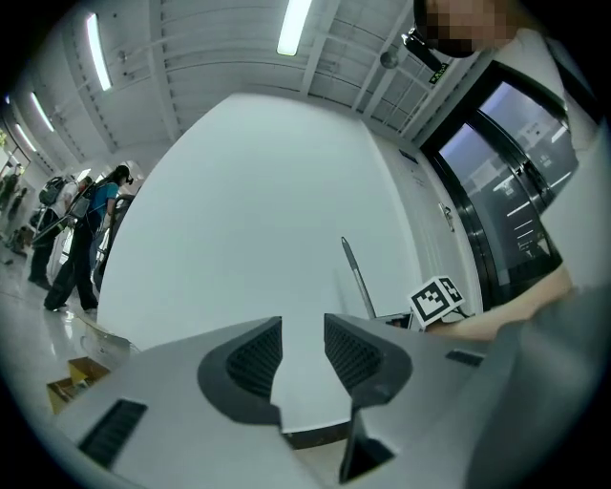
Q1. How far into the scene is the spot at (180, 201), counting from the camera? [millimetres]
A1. 470

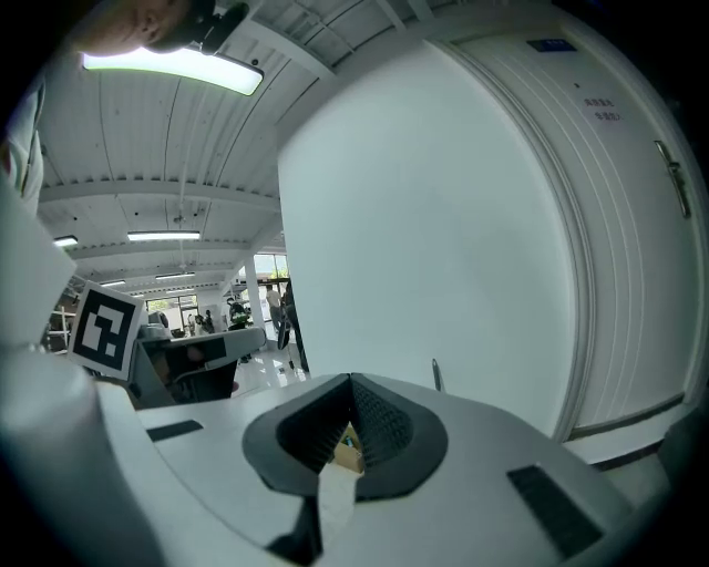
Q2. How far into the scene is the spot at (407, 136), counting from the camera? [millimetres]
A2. 598

